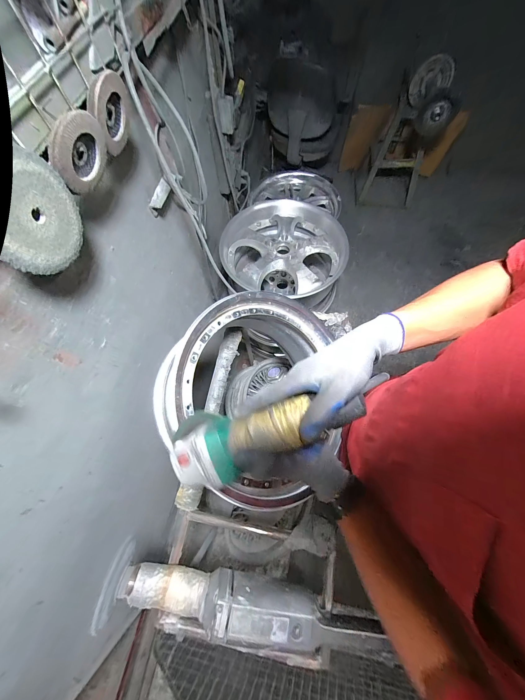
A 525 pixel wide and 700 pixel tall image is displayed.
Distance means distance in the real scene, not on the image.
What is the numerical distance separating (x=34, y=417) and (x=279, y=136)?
1.76 m

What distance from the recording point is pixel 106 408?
1.800 feet

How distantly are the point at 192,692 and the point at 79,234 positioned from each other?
1.59m

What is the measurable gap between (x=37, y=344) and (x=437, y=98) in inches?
70.55

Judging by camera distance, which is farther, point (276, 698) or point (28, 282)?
point (276, 698)

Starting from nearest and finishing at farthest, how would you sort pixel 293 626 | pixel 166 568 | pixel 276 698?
1. pixel 293 626
2. pixel 166 568
3. pixel 276 698

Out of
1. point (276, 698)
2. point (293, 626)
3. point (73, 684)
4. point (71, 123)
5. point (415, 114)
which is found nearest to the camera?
point (71, 123)

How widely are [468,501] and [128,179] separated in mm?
724

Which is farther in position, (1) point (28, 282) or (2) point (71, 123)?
(1) point (28, 282)

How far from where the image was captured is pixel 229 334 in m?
0.70

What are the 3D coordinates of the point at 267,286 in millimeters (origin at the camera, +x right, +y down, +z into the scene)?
(26, -300, 1134)

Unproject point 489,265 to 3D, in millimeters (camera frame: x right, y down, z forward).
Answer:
(295, -110, 313)

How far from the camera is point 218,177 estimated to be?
1079mm

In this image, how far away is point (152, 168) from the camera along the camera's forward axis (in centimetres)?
56.7

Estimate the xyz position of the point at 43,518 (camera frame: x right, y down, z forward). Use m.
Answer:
(-0.390, 0.300, 0.429)

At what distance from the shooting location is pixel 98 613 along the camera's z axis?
41.3 centimetres

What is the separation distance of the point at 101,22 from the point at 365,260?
5.082 ft

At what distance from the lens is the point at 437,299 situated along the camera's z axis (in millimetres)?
309

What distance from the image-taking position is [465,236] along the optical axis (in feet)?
4.99

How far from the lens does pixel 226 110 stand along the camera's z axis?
2.950 feet

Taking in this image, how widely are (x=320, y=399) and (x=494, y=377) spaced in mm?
146

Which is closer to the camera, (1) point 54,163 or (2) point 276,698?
(1) point 54,163

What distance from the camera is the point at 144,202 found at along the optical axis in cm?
57.0
